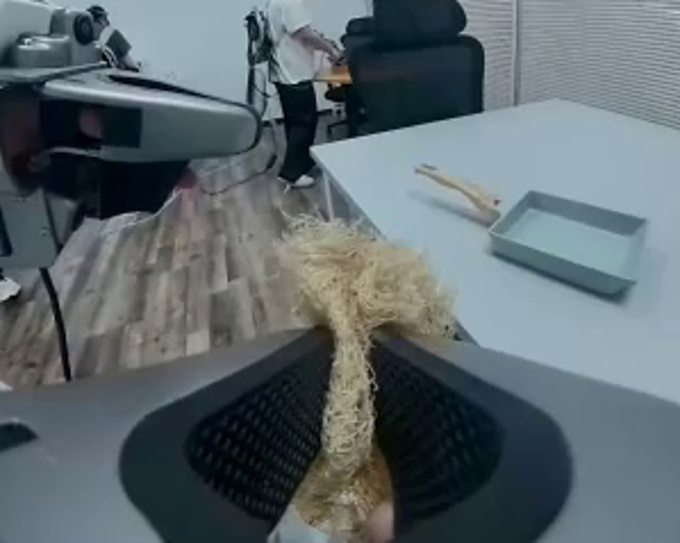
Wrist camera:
Could you estimate how much farther the pan at (569, 235) is from the camera than the spot at pixel (83, 180)? Round it. 29 centimeters
Is the spot at pixel (583, 53) at less than 300 centimeters from the camera? Yes
Camera-to-spot at pixel (358, 371) range? Round it. 11 centimeters
From the camera's point of view, which is nearer: the spot at pixel (581, 26) or the spot at pixel (453, 216)? The spot at pixel (453, 216)
From the camera, how far is the spot at pixel (562, 42)? Round it. 119 centimeters
